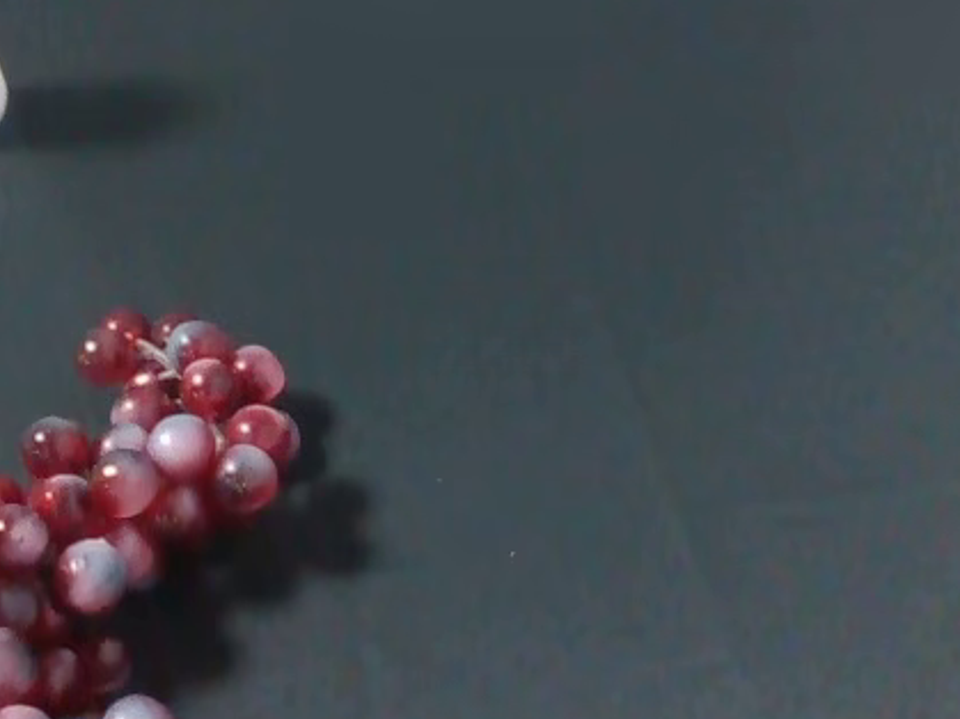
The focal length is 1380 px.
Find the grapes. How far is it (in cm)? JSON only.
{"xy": [81, 601], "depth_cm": 37.6}
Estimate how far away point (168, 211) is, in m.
0.550
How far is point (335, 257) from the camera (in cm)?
52.6
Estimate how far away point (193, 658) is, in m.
0.416
